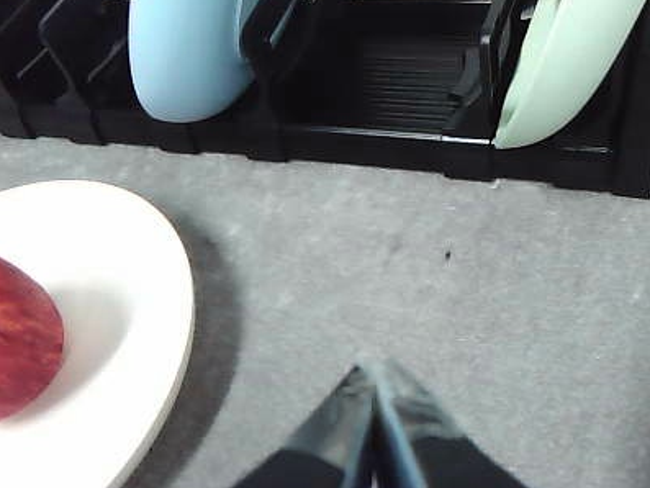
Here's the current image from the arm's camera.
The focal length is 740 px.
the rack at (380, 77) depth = 402 millimetres
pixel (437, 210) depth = 339 millimetres
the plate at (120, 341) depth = 339 millimetres
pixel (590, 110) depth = 297 millimetres
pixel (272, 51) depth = 356 millimetres
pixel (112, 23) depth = 444 millimetres
